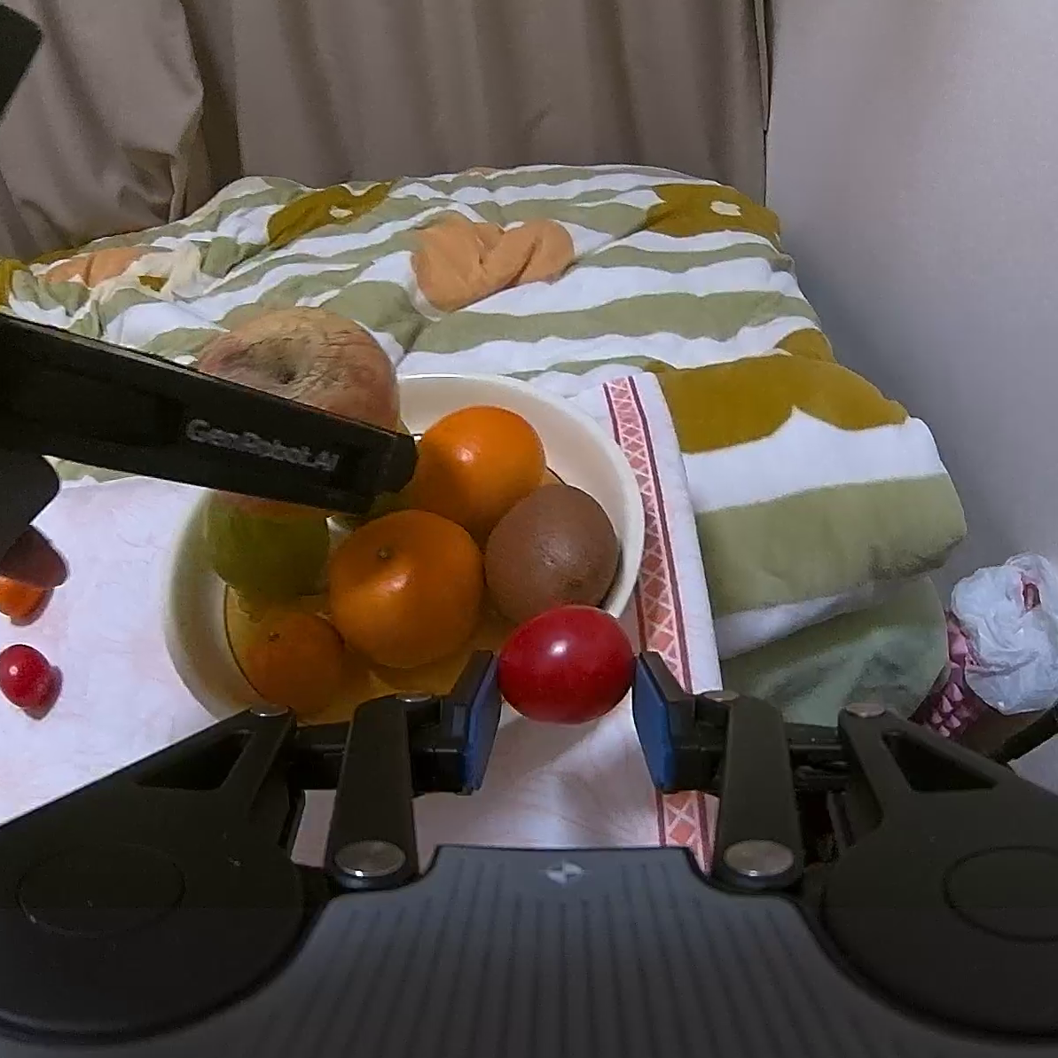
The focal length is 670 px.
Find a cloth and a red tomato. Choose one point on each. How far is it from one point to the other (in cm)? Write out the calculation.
Cloth: pixel (110, 746), depth ≈ 22.2 cm
Red tomato: pixel (567, 663), depth ≈ 13.2 cm
Gap across the image ≈ 20.5 cm
Depth gap = 22.2 − 13.2 = 9.0 cm
Total distance = √(gap across the image² + depth gap²) = √(20.5² + 9.0²) = 22.4 cm
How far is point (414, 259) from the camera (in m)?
0.78
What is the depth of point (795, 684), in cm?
49.6
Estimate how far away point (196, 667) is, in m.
0.21
